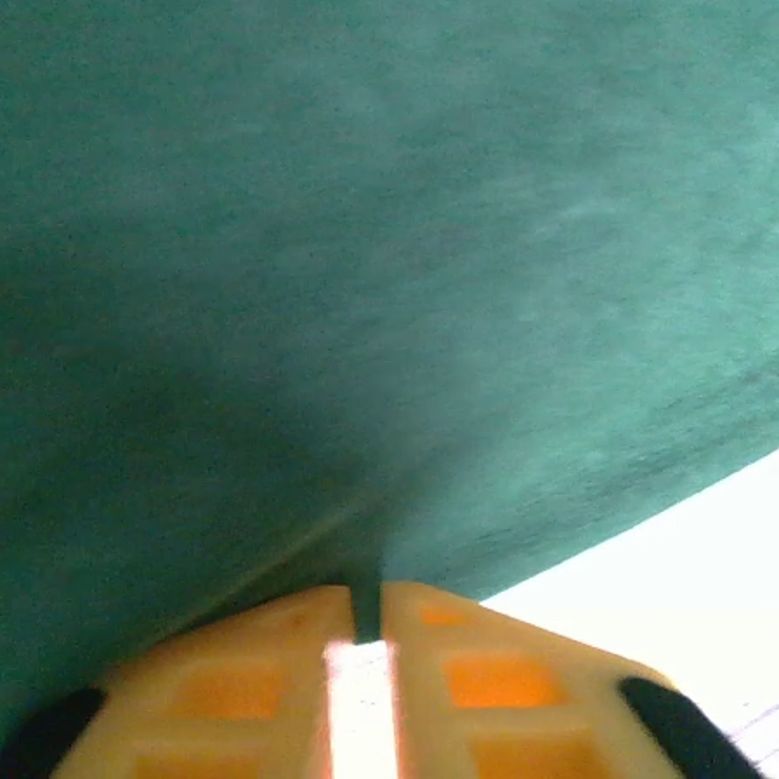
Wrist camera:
Is the green fabric near (231, 276) at a distance of less than 3 cm from the tips of the gripper fingers? No
